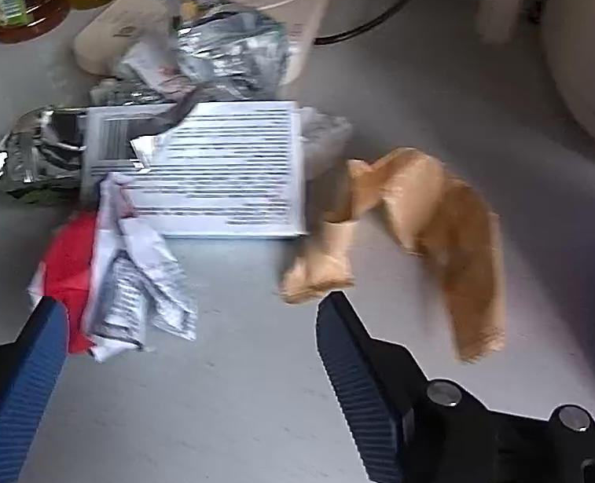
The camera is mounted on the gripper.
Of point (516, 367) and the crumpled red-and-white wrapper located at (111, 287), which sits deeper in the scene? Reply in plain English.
Point (516, 367) is the farther one.
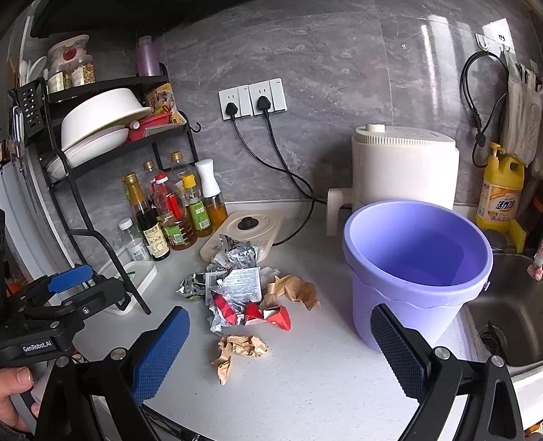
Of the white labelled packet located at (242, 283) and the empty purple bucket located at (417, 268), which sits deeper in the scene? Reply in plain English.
The white labelled packet is the farther one.
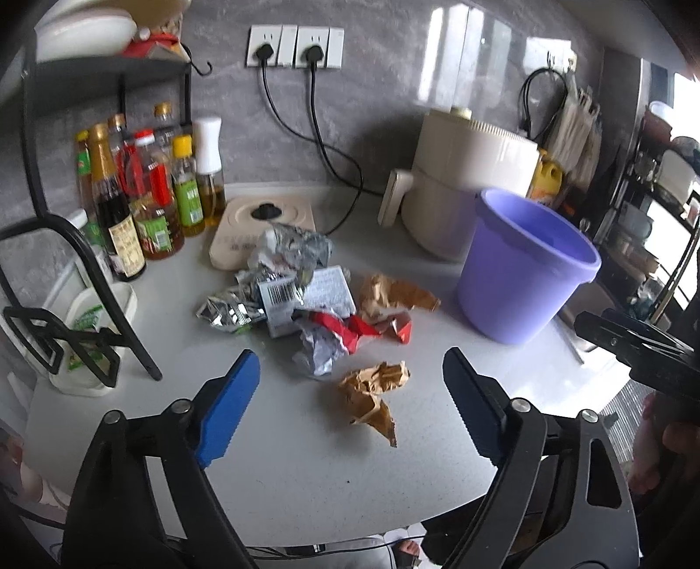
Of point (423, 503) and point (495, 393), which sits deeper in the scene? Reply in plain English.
Point (423, 503) is the farther one.
